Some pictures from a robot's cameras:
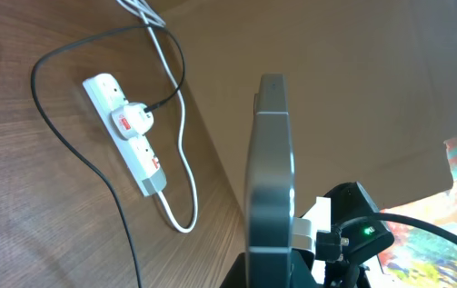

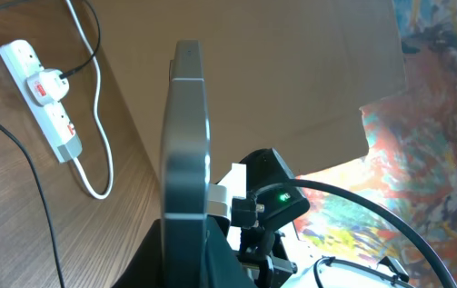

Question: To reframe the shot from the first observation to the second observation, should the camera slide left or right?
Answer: Right.

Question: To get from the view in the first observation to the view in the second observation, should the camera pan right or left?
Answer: Right.

